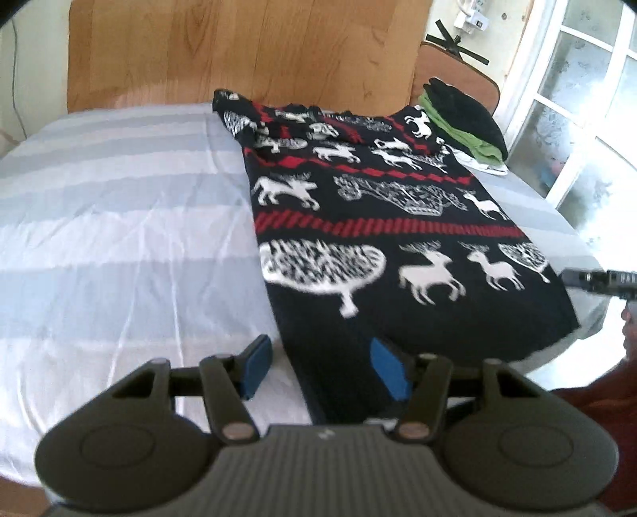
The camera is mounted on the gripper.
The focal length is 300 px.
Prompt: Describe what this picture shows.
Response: A black garment or cloth with white animal and tree patterns and red bands lies on a bed, with a black gripper in the foreground and a glass-paned door to the right.

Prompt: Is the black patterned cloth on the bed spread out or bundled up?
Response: It is spread out mostly flat across the bed.

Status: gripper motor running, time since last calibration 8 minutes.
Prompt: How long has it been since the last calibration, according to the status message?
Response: 8 minutes

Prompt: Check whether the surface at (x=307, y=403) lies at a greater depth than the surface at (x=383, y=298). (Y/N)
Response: N.

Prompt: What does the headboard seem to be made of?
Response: Light brown wood

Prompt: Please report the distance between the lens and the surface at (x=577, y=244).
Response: 396 millimeters.

